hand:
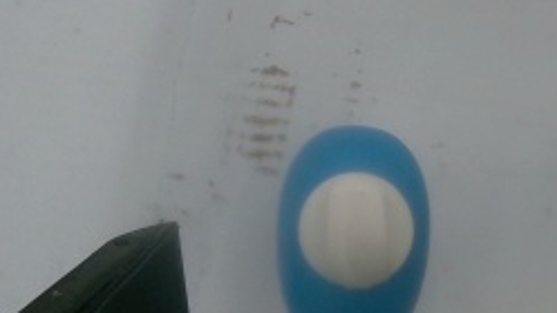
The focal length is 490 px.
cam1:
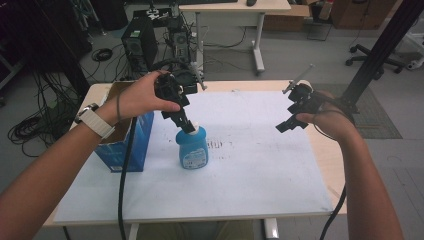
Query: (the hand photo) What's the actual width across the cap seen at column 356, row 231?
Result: approximately 3.2 centimetres
